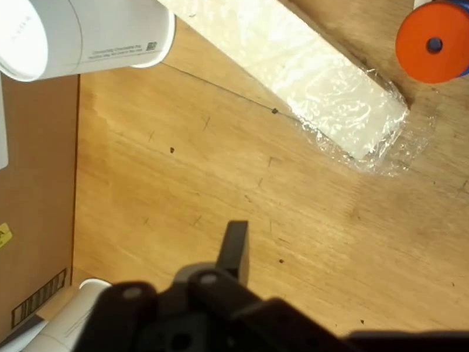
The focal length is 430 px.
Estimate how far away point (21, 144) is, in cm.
36.2
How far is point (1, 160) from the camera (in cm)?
34.9
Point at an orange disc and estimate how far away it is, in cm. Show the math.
Pixel: (436, 36)
Edge pixels: (437, 1), (437, 82)
Apparent span = 82 - 1 = 81 px
Physical span ≈ 3.7 cm
Depth = focal length * physical span / apparent span = 430 * 3.7 / 81 = 19.6 cm
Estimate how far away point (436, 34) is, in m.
0.20
